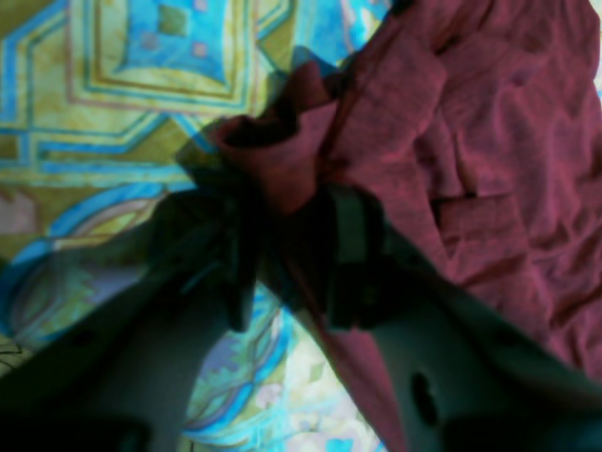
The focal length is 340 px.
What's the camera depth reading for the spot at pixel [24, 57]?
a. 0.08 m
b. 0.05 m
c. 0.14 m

a

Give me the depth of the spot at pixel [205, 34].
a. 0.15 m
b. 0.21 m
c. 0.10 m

c

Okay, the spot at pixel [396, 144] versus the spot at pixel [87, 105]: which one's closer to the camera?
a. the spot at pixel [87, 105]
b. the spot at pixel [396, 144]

a

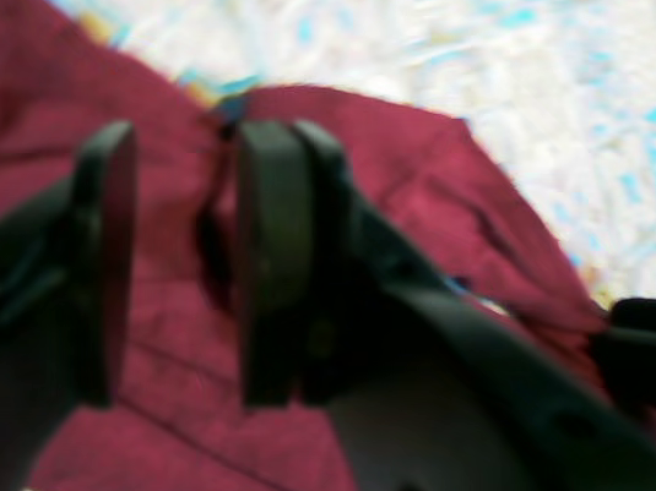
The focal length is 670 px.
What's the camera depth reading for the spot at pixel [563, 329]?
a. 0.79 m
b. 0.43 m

b

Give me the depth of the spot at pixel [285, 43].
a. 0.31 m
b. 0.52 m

a

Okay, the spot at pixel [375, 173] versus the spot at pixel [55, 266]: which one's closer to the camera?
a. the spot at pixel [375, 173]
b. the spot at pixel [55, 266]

b

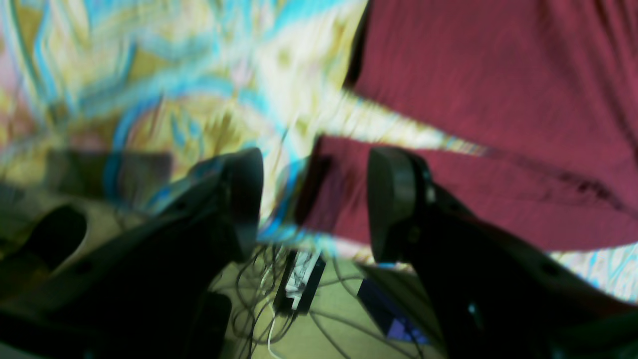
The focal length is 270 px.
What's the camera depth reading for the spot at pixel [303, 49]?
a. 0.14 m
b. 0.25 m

a

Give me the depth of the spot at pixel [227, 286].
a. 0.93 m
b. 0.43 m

a

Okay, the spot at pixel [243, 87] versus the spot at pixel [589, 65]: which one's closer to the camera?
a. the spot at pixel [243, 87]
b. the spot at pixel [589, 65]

a

